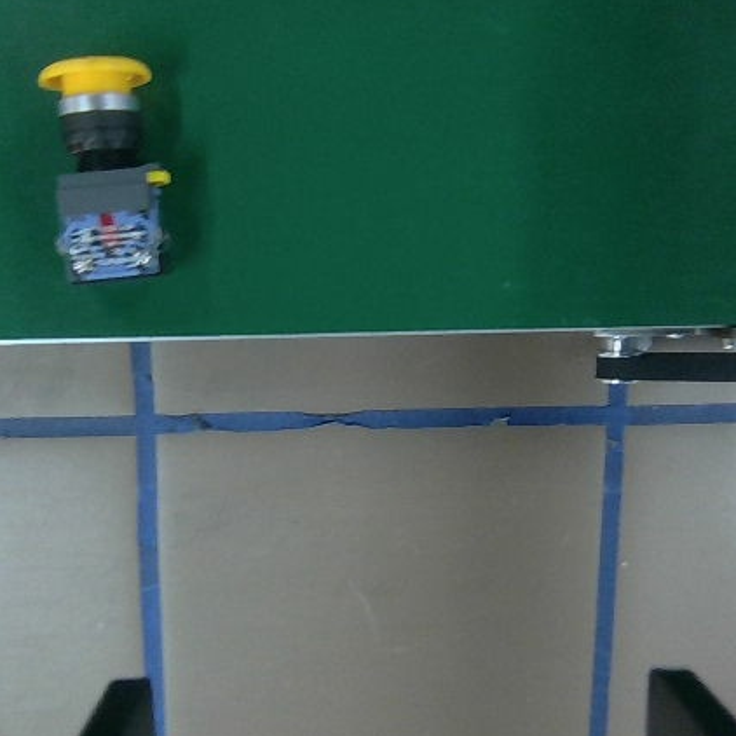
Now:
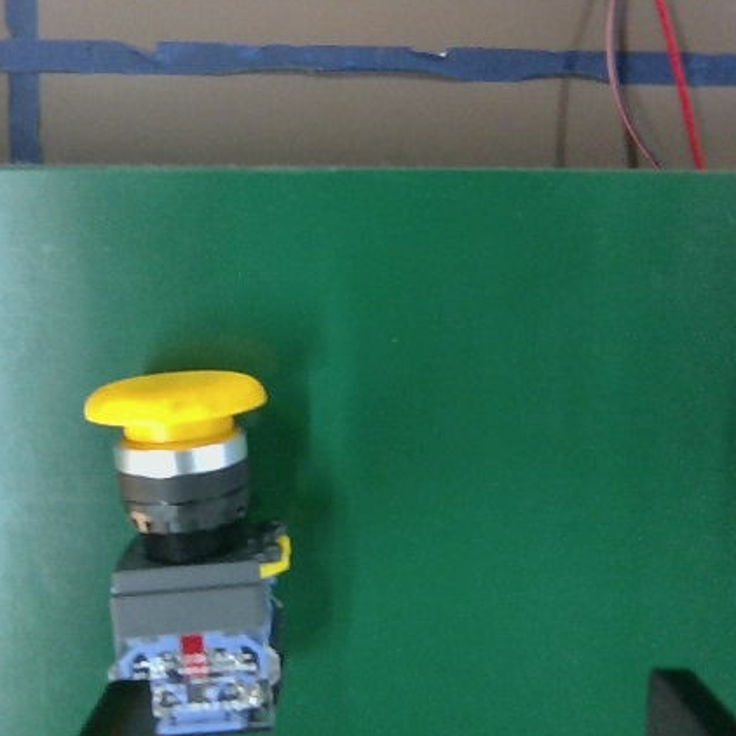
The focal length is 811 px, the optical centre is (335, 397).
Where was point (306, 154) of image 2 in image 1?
out of view
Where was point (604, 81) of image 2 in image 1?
out of view
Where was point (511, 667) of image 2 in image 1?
[463, 268]
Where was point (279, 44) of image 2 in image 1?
out of view
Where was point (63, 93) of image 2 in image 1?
out of view
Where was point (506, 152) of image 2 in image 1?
out of view
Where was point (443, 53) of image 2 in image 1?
out of view
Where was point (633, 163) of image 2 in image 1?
out of view
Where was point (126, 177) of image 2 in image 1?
out of view
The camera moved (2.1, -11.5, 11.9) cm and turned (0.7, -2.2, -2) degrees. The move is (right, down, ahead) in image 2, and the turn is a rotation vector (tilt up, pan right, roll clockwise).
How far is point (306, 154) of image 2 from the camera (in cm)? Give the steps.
Same point in image 1: out of view, so can't triangulate
Estimated depth ≈ 25.7 cm
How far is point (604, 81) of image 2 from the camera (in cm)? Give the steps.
Same point in image 1: out of view, so can't triangulate
Estimated depth ≈ 25.4 cm
